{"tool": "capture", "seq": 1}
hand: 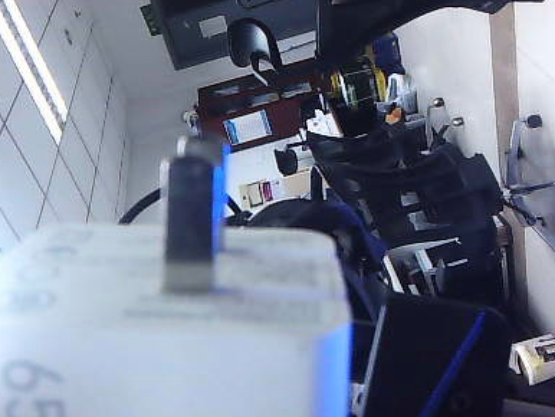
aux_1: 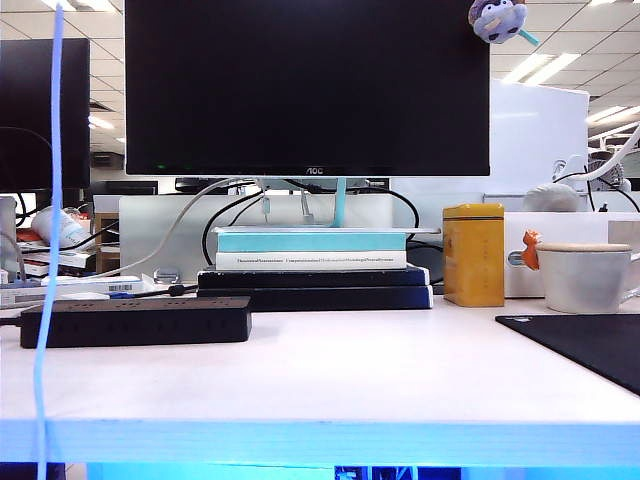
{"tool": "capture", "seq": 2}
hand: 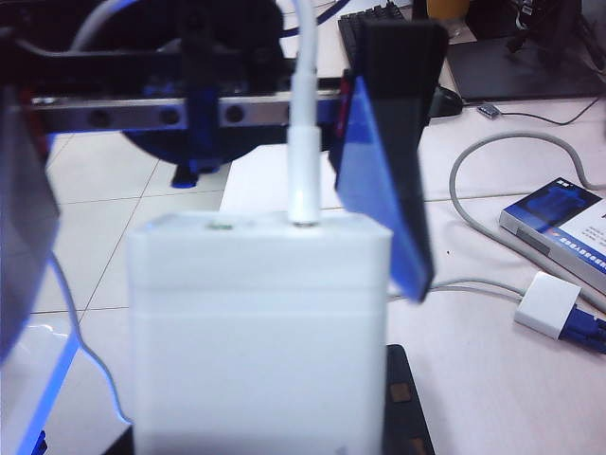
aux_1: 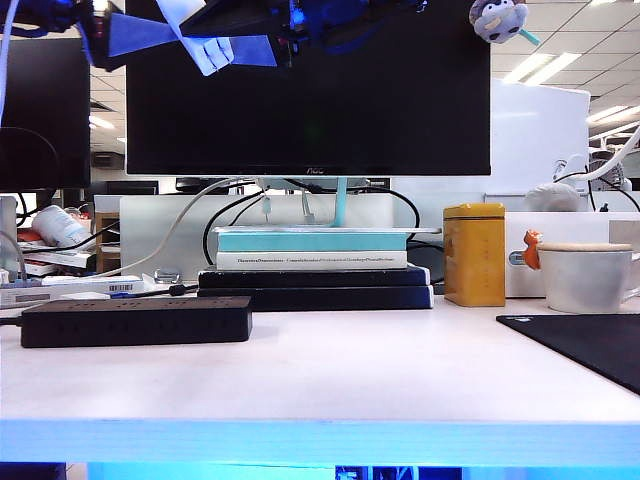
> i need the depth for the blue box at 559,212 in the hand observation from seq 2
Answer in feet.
~1.6 feet
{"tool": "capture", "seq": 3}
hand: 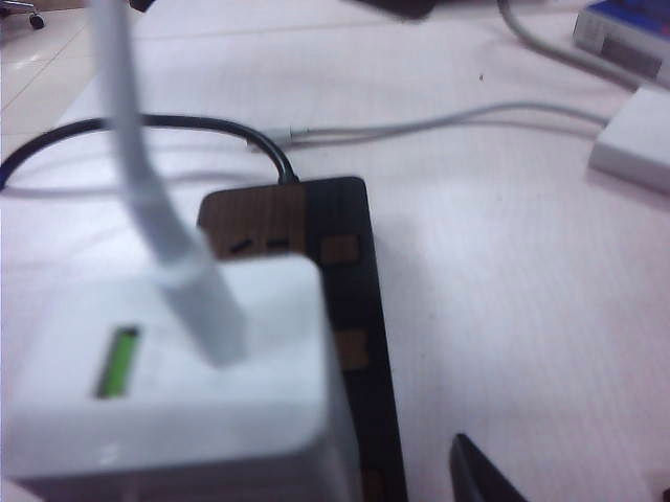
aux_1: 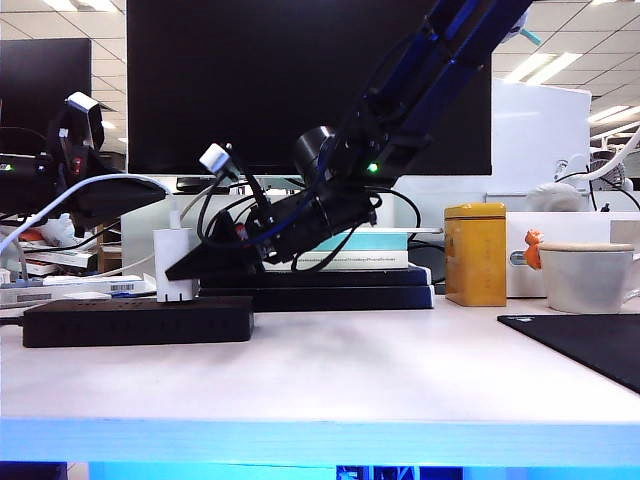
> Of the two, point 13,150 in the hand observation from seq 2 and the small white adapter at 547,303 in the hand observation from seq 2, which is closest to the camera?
Point 13,150 in the hand observation from seq 2
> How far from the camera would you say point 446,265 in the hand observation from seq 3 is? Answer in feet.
~0.7 feet
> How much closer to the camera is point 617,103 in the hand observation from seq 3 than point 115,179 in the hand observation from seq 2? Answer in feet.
6.1 feet
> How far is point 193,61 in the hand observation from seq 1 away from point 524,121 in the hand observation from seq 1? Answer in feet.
~13.1 feet
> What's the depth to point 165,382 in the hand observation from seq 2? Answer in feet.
~0.2 feet
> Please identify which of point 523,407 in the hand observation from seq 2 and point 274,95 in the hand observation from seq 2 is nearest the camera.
Point 274,95 in the hand observation from seq 2
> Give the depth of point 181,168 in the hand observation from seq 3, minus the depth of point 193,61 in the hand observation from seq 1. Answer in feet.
-20.5 feet
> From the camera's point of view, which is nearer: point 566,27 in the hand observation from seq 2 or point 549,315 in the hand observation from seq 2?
Point 549,315 in the hand observation from seq 2
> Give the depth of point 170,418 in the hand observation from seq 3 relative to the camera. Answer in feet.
~0.2 feet
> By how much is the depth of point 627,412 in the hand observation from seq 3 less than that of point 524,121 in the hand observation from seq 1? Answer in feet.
10.2 feet
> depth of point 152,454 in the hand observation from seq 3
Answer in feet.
~0.2 feet
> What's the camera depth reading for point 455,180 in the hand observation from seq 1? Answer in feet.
~11.1 feet
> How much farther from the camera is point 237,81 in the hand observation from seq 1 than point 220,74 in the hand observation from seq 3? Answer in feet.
20.8 feet
